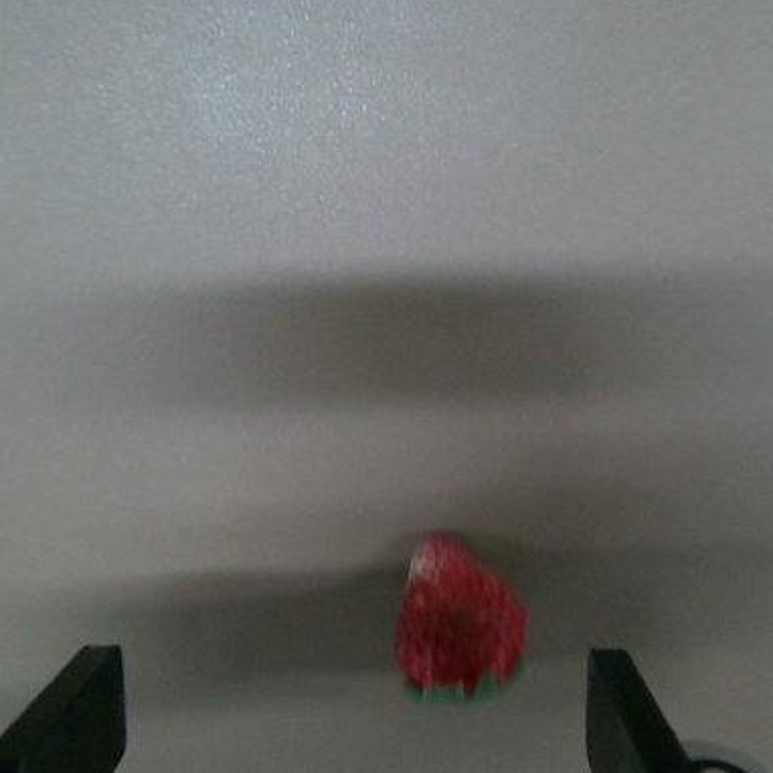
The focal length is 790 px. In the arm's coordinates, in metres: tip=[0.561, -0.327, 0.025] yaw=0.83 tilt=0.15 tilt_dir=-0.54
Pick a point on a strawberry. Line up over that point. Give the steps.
Strawberry: at (462, 624)
Where the gripper would land: (361, 593)
Offset right in the image ≈ 0.023 m
Offset up in the image ≈ 0.001 m
Image right, in the arm's axes = (cos(yaw), sin(yaw)) = (cos(0.83), sin(0.83)) = (0.675, 0.738)
Image up, in the arm's axes = (-sin(yaw), cos(yaw)) = (-0.738, 0.675)
Move = offset right × image right + offset up × image up = 0.023 × (0.675, 0.738) + 0.001 × (-0.738, 0.675) = (0.015, 0.018) m
New position = tip + move = (0.561, -0.327) + (0.015, 0.018) = (0.576, -0.309) m
Distance to move = √(0.015² + 0.018²) = 0.023 m
Lined up before moving (within 0.02 m)? 0.023 ≥ 0.02, so no
